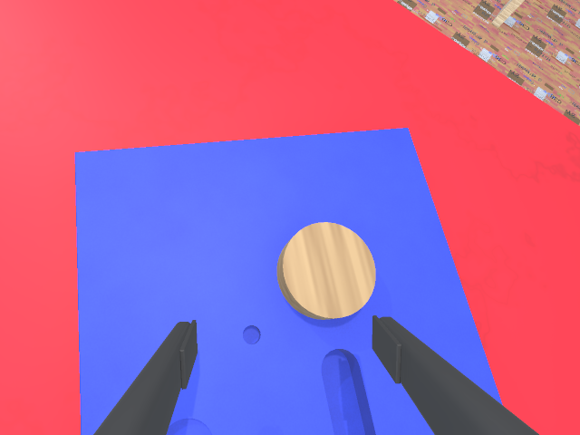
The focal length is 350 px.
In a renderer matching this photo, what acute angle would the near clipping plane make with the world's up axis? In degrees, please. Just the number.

67

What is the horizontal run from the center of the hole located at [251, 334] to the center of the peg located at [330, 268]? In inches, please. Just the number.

2

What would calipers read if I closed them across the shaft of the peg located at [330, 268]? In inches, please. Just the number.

2

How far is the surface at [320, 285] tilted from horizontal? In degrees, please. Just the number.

0

